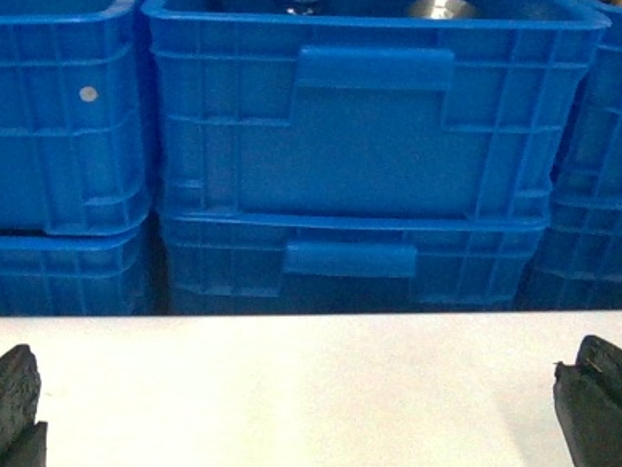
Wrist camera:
Is point [468, 440] further away from the camera than point [563, 161]? Write 1 for yes and 0 for no. 0
If you stretched a string from point [451, 95] straight to point [47, 331], how long would it be (millimetres)? Number only. 333
At what distance from the camera does point [169, 164] appear (millimetres)? Number only. 485
Can you estimate how far point [521, 125] is from point [468, 440] (millimetres)? Number only. 223
I'm checking: point [521, 125] further than 300 millimeters from the camera? Write 1 for yes and 0 for no. 1
